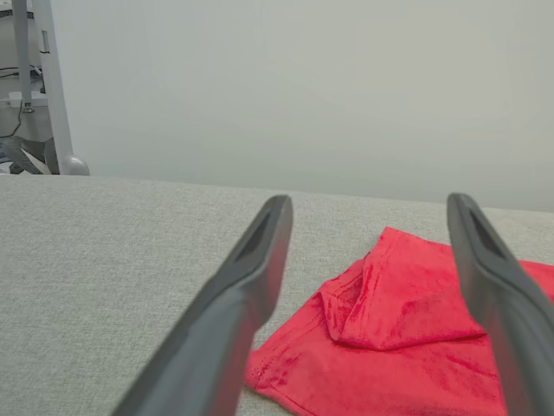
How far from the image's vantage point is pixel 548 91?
1.894 ft

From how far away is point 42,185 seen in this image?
1.527ft

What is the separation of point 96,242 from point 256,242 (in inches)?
12.35

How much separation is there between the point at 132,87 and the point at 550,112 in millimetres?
707

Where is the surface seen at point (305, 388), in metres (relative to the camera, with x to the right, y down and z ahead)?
(0.018, 0.109, 0.246)

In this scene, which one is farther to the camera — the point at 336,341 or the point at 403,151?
the point at 403,151

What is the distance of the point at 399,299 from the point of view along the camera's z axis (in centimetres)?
30.2

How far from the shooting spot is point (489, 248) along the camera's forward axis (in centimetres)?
8.0

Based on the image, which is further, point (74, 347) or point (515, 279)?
point (74, 347)

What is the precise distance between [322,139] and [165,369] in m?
0.638

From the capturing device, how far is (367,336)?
0.883 feet

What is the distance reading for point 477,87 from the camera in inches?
23.27

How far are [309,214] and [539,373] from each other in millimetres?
377

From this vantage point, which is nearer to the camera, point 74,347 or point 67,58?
point 74,347

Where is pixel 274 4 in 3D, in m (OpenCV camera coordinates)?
(-0.005, -0.302, 0.572)

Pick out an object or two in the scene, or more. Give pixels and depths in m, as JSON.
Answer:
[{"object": "garment", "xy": [404, 339], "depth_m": 0.269}]

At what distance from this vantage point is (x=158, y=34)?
2.037ft

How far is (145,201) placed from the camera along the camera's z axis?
17.24 inches
